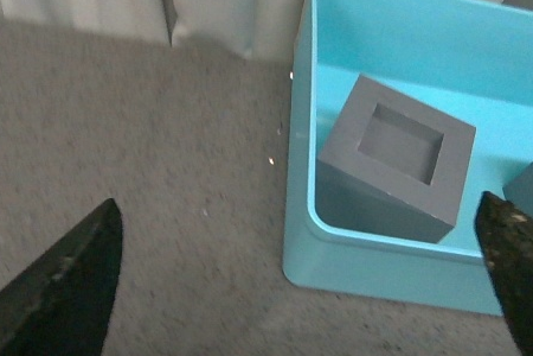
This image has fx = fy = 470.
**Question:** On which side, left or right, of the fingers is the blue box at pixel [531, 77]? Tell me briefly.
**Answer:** Measured against the claw, the blue box at pixel [531, 77] lies right.

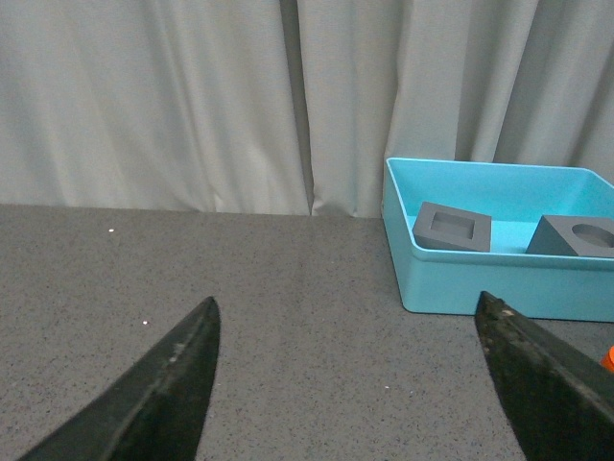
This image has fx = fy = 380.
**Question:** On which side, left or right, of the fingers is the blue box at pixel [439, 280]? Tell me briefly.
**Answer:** Measured against the claw, the blue box at pixel [439, 280] lies right.

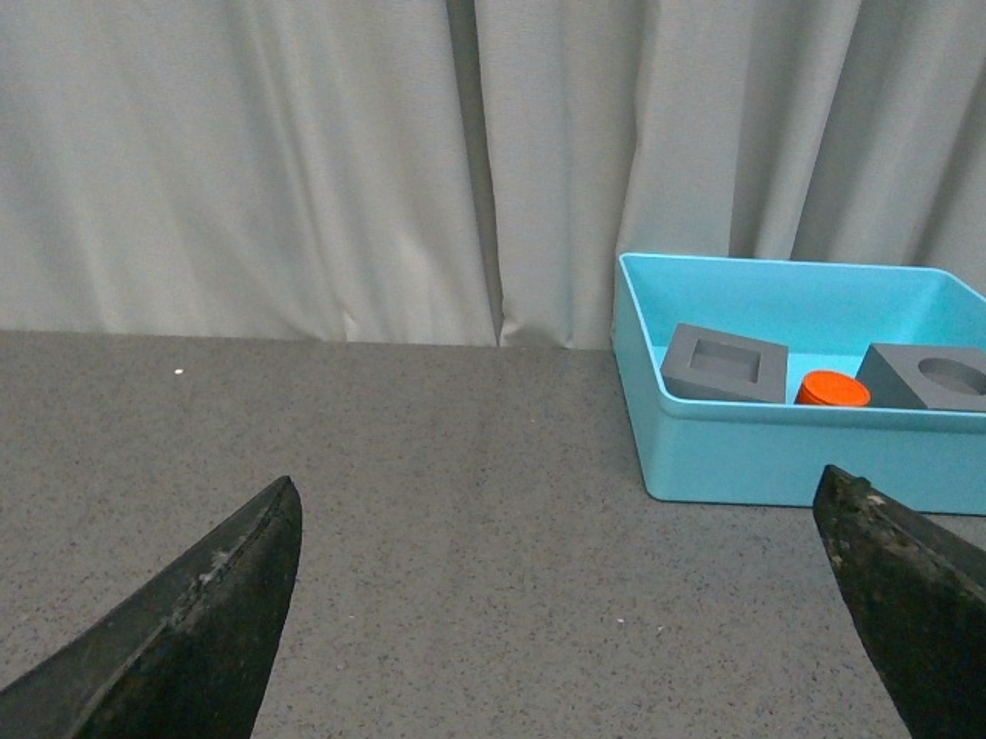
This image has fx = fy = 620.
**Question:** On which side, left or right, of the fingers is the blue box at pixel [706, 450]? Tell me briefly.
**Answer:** Measured against the claw, the blue box at pixel [706, 450] lies right.

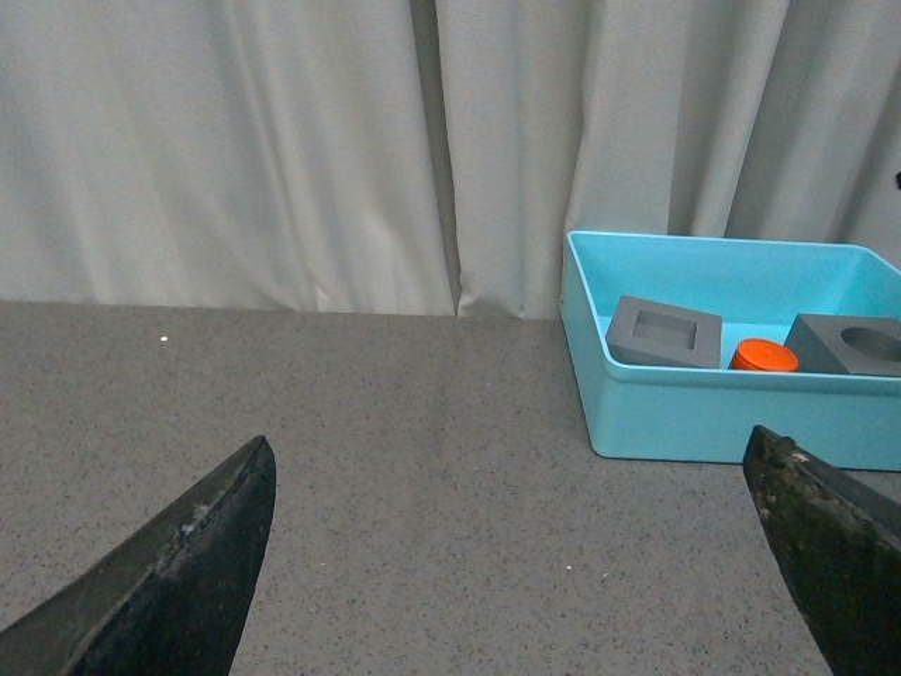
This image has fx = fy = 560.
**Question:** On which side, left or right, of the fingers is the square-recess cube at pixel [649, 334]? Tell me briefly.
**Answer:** Measured against the claw, the square-recess cube at pixel [649, 334] lies right.

